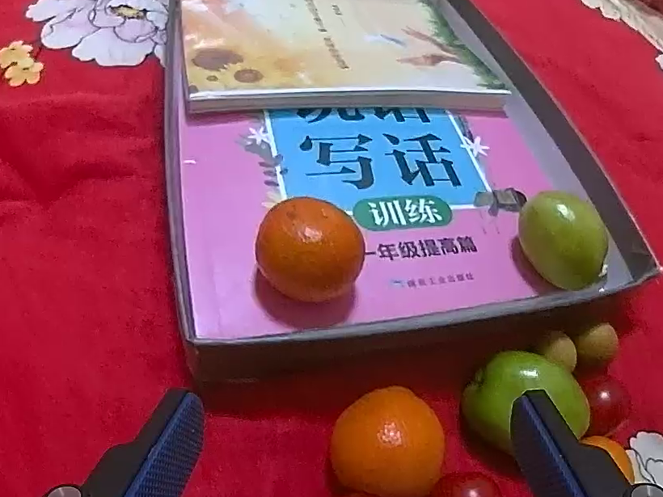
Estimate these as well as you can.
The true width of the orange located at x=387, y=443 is 3.9 cm.
